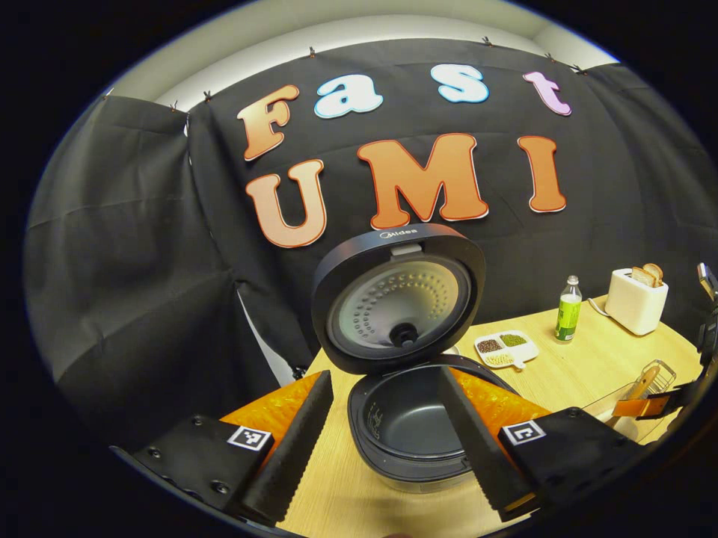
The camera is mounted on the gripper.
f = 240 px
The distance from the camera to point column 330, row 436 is 37 cm.
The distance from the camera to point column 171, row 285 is 60 cm.
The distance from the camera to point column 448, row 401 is 11 cm.
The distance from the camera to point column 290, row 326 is 106 cm.
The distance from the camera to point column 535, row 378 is 37 cm.
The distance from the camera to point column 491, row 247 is 64 cm.
